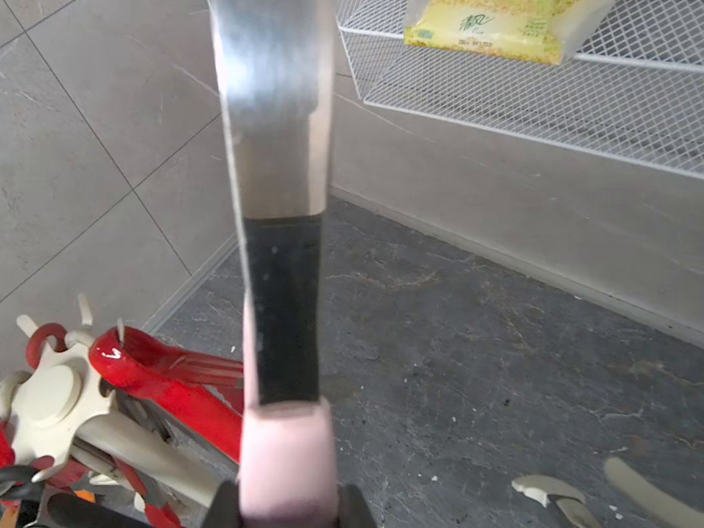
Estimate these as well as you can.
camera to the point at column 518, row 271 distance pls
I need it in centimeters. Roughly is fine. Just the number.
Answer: 66
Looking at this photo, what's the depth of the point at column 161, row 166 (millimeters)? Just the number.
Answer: 715
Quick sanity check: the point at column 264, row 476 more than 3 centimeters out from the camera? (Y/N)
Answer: Y
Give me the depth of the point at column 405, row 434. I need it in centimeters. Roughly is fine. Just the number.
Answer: 55
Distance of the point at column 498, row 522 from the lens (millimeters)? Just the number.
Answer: 489
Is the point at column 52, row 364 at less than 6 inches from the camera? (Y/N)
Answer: N
